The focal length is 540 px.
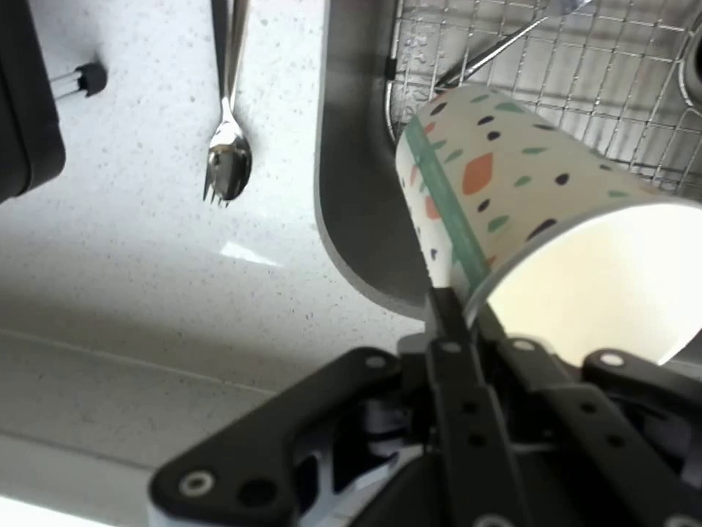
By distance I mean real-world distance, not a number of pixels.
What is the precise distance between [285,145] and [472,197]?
235mm

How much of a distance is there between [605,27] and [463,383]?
0.52 m

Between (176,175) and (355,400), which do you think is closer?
(355,400)

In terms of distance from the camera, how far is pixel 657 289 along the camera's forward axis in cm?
18.1

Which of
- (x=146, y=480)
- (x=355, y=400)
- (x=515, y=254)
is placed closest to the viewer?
(x=355, y=400)

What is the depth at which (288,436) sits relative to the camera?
0.313 feet

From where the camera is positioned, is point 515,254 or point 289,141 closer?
point 515,254

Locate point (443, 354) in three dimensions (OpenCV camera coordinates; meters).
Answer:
(0.021, 0.021, 0.123)

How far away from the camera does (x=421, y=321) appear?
0.44 m

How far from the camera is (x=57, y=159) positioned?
0.33m

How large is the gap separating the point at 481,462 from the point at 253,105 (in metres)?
0.33

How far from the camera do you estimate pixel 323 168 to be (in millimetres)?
394

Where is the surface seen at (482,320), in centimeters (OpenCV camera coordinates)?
(3.6, 1.6, 14.5)

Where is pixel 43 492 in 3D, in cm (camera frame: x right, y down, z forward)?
(-22.8, 17.0, 40.0)

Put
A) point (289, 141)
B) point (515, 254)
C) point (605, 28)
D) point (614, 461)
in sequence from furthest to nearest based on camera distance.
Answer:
1. point (605, 28)
2. point (289, 141)
3. point (515, 254)
4. point (614, 461)

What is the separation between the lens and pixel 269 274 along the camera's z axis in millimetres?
442

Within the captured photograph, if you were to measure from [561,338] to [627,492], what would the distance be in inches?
5.15

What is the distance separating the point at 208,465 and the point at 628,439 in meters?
0.07

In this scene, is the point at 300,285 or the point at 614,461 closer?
the point at 614,461

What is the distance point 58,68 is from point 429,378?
14.82 inches

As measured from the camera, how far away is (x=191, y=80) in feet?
1.19

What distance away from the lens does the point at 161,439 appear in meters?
0.46

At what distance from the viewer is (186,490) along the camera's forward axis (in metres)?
0.08
